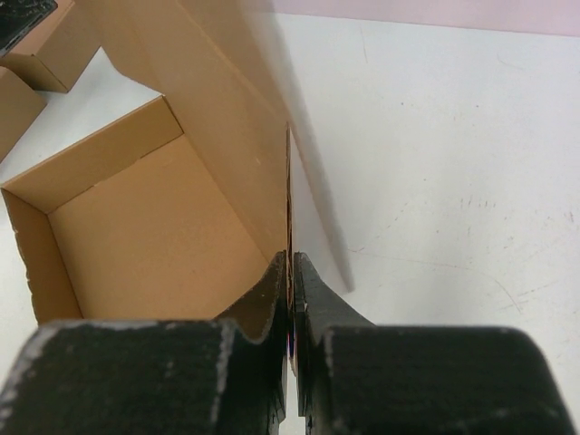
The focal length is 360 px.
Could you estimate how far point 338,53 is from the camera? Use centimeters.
43.3 centimeters
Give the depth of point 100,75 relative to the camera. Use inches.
19.0 inches
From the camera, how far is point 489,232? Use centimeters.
31.6 centimeters
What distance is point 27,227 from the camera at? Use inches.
13.3 inches
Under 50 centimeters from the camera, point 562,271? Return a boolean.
true
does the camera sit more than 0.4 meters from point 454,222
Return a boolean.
false
